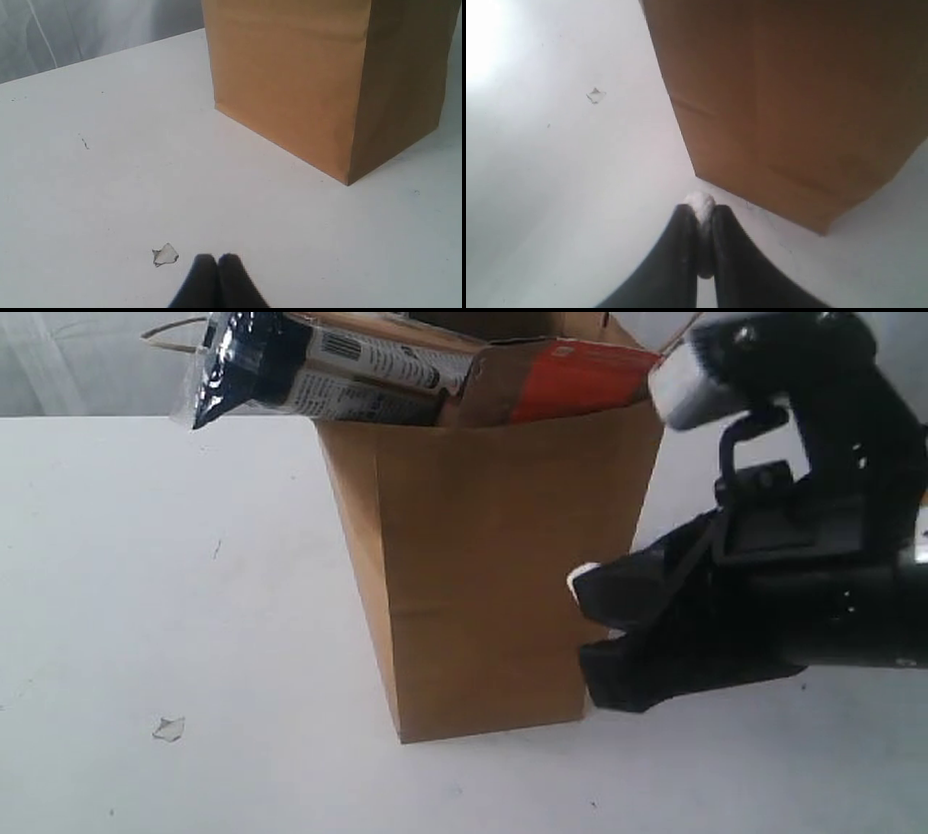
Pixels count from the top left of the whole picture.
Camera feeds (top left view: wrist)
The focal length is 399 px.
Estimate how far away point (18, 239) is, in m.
0.360
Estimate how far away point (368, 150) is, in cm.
35.1
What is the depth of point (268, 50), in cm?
36.1
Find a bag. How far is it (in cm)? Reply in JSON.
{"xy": [318, 74], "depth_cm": 32.5}
